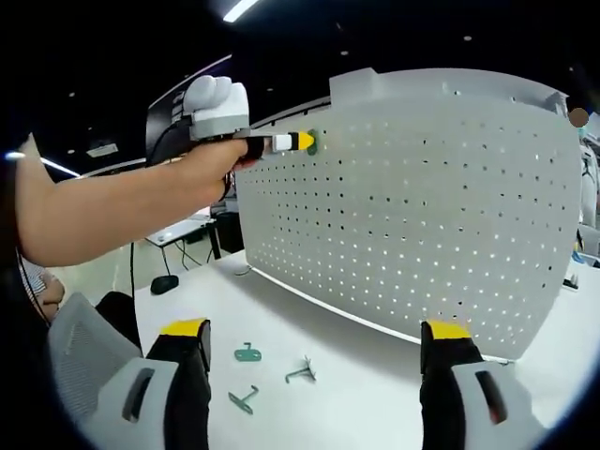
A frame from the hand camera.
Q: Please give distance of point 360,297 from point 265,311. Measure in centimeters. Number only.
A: 19.8
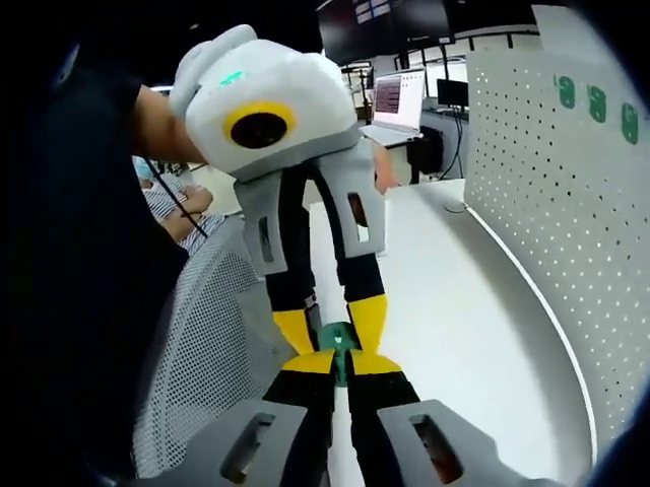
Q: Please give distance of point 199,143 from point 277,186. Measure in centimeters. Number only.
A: 5.4
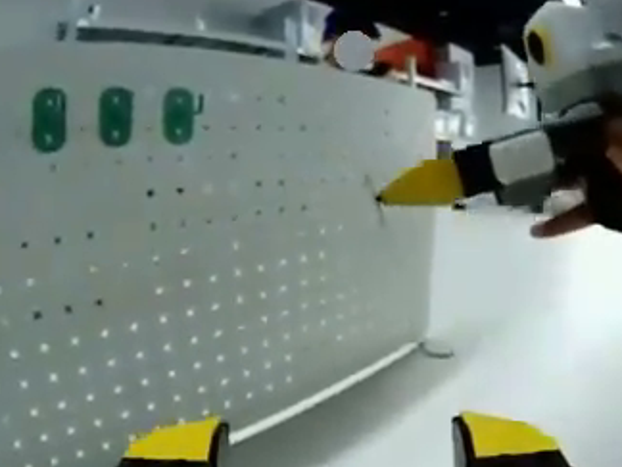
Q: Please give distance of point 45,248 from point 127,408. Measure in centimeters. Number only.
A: 15.0
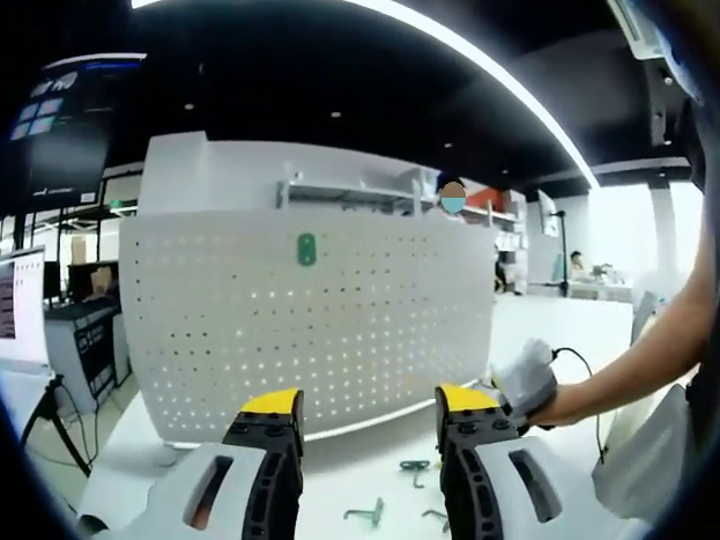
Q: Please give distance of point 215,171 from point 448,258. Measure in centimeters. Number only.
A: 283.0
